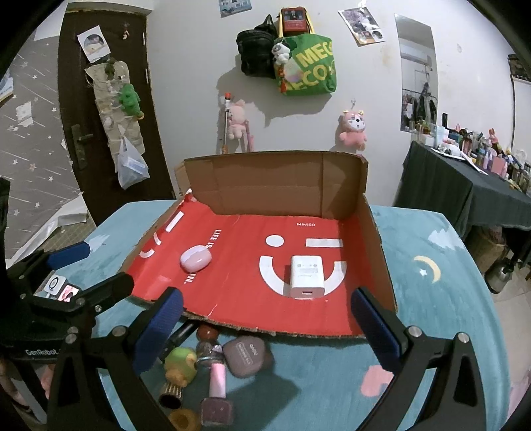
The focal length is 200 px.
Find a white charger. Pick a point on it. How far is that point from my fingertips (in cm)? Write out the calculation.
Where the fingertips would meet: pixel (267, 286), depth ≈ 12.9 cm
White charger: pixel (307, 281), depth ≈ 25.5 cm
Ahead = object depth − fingertip depth = 25.5 − 12.9 = 12.6 cm
Right of the fingertips ≈ 5.2 cm
Down from the fingertips ≈ 3.1 cm
Straight-line distance = √(ahead² + right² + down²) = √(12.6² + 5.2² + 3.1²) = 14.0 cm
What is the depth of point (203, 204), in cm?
44.7
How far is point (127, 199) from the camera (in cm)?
112.2
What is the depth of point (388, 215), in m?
0.408
